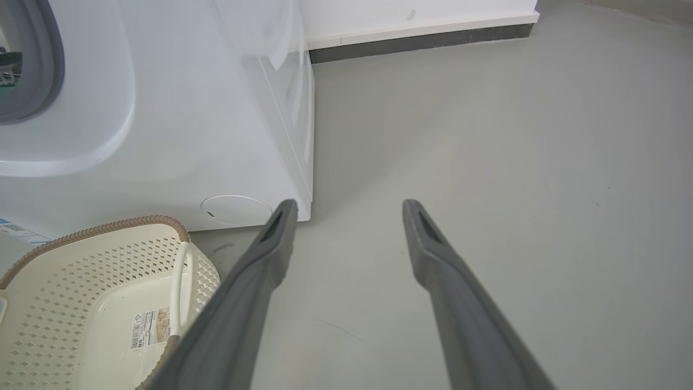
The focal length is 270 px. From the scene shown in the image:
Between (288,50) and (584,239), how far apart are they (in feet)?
2.042

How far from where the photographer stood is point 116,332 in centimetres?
44.6

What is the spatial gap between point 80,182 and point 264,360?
1.225 feet

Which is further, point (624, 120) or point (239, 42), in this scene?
point (624, 120)

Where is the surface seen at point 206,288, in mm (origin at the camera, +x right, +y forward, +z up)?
(-195, 371, -136)

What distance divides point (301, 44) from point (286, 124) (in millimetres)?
378

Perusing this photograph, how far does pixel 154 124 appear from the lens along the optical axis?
291 millimetres

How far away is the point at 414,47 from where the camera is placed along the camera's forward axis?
0.835 m

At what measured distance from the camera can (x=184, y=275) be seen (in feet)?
1.208

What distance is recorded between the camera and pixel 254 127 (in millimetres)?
303

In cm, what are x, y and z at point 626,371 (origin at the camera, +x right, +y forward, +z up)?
(39.0, 34.0, -25.0)

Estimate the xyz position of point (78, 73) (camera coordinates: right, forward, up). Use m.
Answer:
(-0.268, 0.257, 0.119)

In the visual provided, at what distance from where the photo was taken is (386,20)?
77.0 centimetres

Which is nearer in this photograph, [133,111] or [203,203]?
[133,111]

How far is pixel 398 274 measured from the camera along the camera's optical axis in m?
0.459

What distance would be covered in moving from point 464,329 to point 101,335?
24.99 inches

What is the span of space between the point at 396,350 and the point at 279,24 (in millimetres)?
542

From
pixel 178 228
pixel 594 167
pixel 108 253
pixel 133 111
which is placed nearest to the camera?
pixel 133 111

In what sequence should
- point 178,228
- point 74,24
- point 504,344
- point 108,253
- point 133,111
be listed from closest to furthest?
point 504,344, point 74,24, point 133,111, point 178,228, point 108,253

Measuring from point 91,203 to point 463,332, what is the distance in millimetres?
557

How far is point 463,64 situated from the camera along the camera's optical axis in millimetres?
772

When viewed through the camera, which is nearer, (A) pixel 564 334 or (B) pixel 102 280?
(A) pixel 564 334

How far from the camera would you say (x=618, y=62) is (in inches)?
27.83
